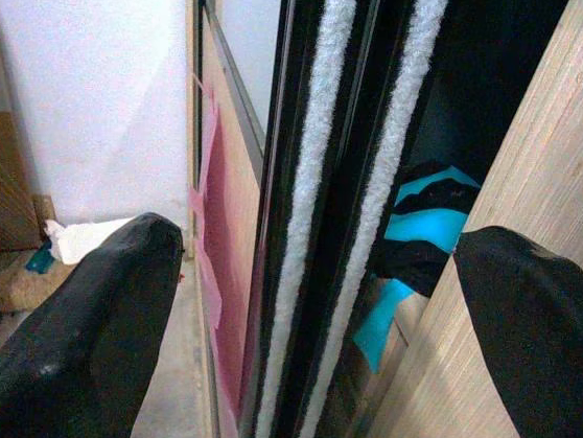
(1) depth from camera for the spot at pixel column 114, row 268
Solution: 2.7 inches.
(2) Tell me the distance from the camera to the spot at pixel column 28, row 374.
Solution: 2.1 inches.
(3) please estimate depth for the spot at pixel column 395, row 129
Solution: 7.1 inches.
